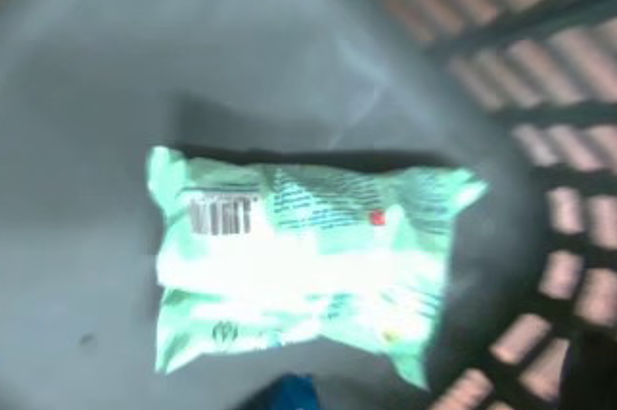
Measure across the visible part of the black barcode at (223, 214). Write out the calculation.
Physical span ≈ 2.4 cm
Opposite edges: (188, 214), (251, 214)
Span in pixels = 251 - 188 = 63 px
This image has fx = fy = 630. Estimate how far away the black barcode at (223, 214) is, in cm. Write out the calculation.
Depth = focal length · physical span / span in pixels = 630 · 2.4 / 63 = 24.0 cm
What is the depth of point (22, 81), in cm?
25.0
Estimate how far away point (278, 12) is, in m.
0.249
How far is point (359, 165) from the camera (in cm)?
25.5
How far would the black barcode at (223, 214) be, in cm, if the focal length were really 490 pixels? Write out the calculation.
Depth = focal length · physical span / span in pixels = 490 · 2.4 / 63 = 18.7 cm
